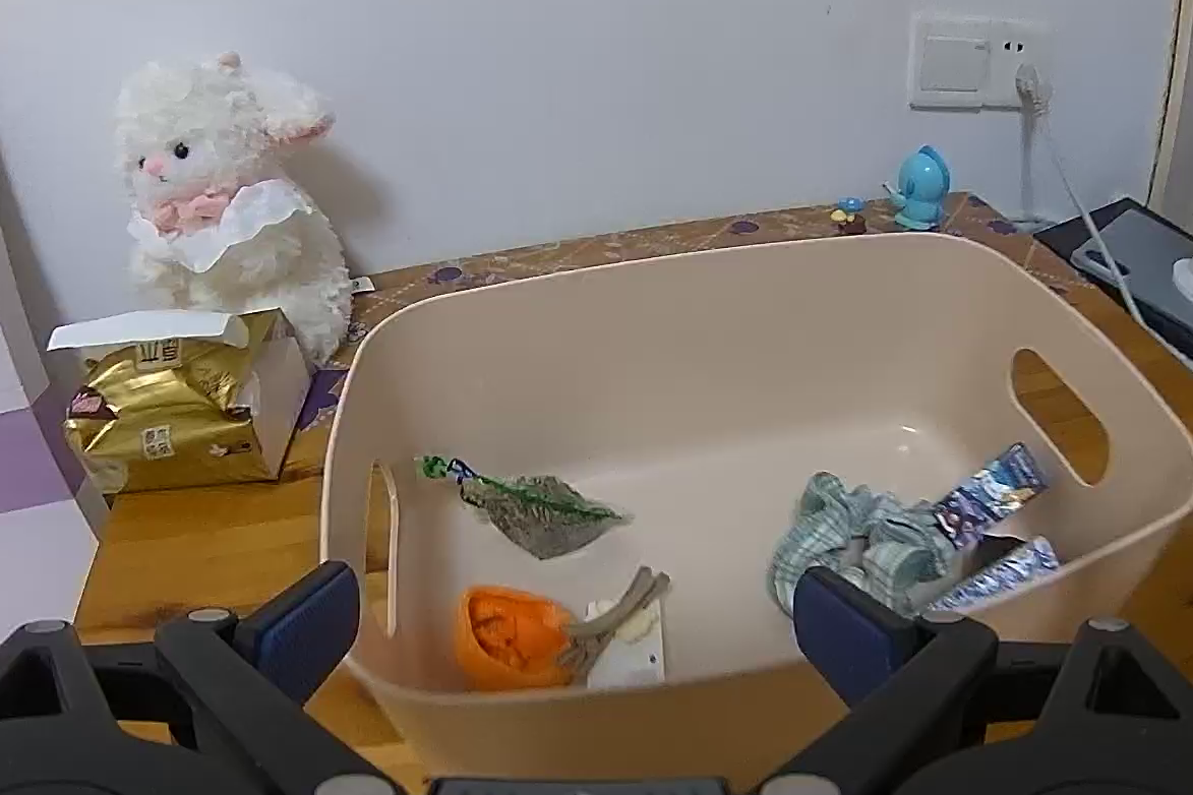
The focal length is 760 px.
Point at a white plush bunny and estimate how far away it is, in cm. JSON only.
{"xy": [222, 196], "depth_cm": 43.7}
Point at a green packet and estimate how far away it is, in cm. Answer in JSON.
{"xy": [541, 512], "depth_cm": 33.2}
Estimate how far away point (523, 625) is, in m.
0.29
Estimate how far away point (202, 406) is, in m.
0.40
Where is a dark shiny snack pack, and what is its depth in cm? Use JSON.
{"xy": [989, 492], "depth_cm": 28.8}
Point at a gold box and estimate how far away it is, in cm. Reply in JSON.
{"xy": [170, 410], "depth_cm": 39.3}
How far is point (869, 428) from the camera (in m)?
0.39
